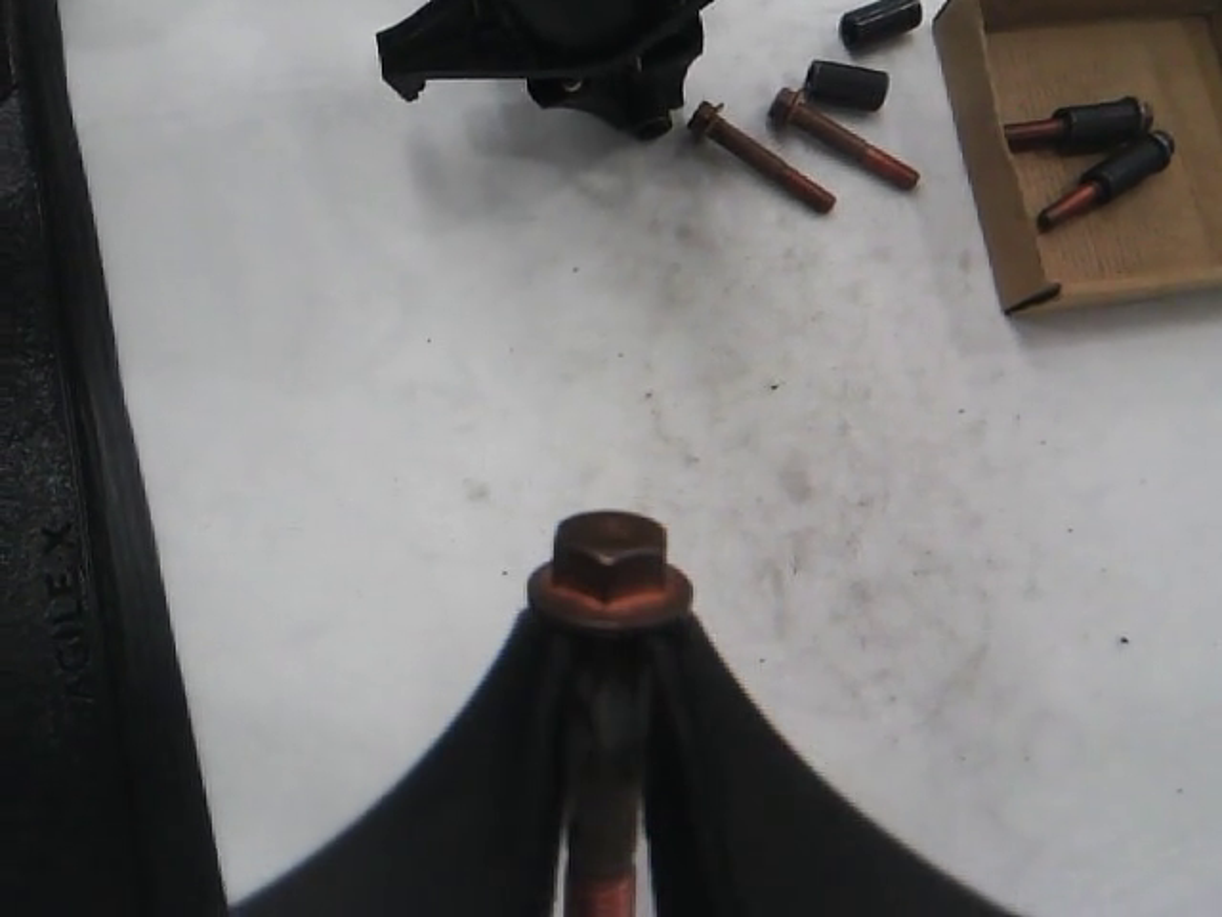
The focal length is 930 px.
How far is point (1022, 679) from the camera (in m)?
0.391
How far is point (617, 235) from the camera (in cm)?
40.4
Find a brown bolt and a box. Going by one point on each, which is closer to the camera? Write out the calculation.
Brown bolt: at (707, 123), depth ~ 40.4 cm
Box: at (1020, 58), depth ~ 44.6 cm
Compare the depths: 40.4 < 44.6
Closer: brown bolt
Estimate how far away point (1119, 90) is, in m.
0.450
